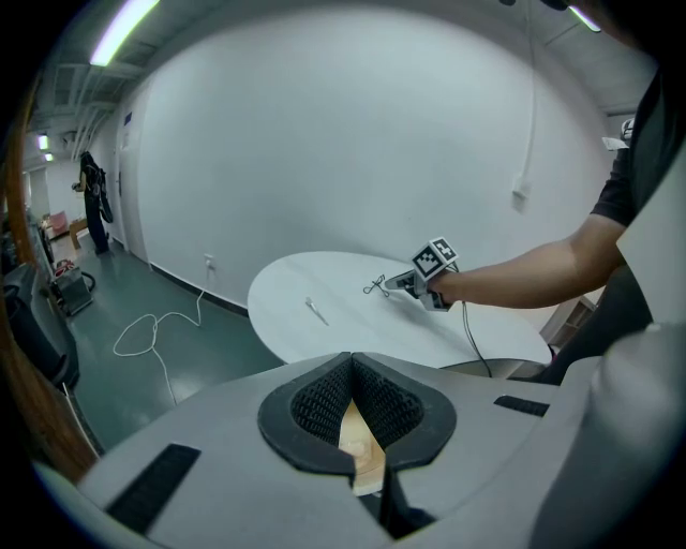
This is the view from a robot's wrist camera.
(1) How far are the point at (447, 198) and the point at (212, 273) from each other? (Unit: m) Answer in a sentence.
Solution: I get 1.590 m.
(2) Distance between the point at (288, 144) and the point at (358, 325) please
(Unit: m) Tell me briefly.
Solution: Straight line: 0.852 m.
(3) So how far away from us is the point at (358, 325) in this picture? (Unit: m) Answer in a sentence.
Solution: That's 0.357 m.
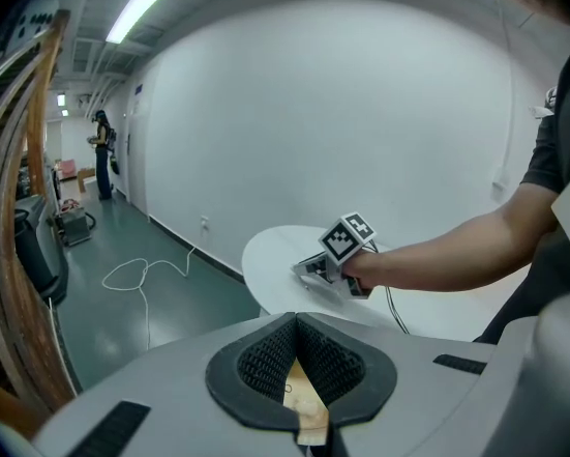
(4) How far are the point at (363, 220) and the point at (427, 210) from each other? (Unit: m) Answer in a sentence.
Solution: I get 0.613 m.
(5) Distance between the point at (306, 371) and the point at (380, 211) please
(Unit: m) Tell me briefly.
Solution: Straight line: 0.792 m.
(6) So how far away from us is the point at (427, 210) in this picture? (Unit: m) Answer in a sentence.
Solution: That's 0.594 m.
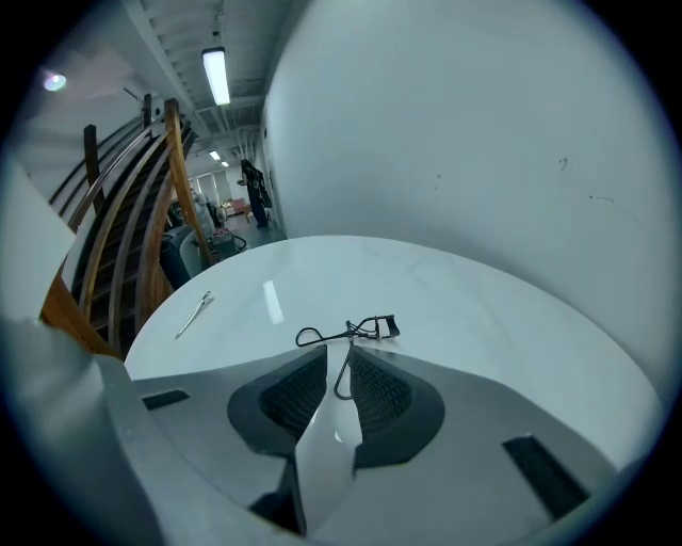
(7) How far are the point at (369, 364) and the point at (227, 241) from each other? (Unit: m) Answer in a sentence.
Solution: I get 2.580 m.
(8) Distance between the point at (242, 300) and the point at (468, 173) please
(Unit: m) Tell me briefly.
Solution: Straight line: 0.470 m.
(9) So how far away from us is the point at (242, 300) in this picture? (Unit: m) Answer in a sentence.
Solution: That's 0.226 m.
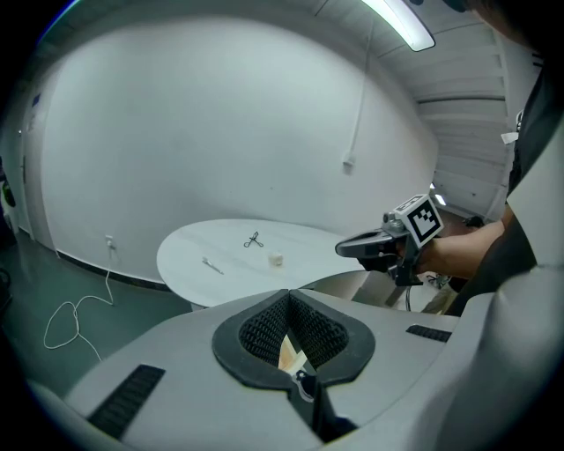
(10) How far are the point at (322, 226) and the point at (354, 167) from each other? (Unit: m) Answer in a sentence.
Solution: I get 0.552 m.
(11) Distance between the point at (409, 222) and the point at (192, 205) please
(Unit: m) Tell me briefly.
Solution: Straight line: 0.961 m.
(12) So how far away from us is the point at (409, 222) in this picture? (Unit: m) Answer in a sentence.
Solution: That's 0.165 m.
